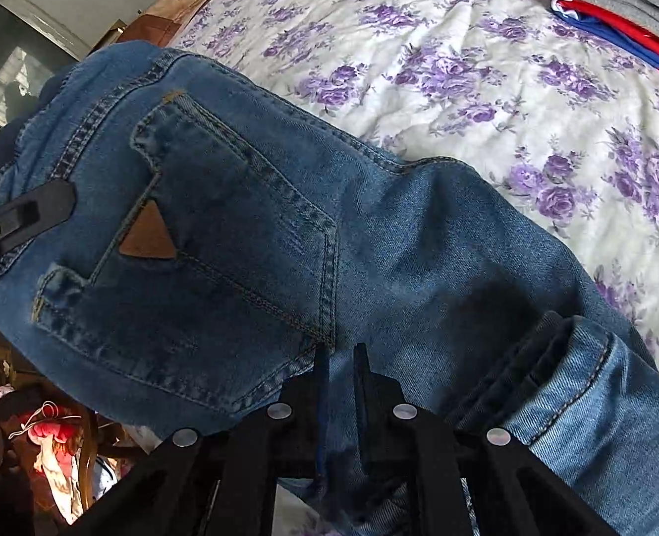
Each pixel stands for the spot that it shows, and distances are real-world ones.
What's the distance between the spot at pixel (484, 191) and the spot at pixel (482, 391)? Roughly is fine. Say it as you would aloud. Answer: Eighty millimetres.
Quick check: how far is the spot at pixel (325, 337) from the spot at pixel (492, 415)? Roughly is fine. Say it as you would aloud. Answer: Seventy-seven millimetres.
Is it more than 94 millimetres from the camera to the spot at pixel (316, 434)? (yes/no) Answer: No.
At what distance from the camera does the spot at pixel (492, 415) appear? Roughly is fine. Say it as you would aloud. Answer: Ninety-one millimetres.
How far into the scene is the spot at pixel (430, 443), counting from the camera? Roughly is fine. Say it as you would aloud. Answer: Sixty-two millimetres.
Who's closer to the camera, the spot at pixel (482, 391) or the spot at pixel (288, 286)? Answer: The spot at pixel (482, 391).
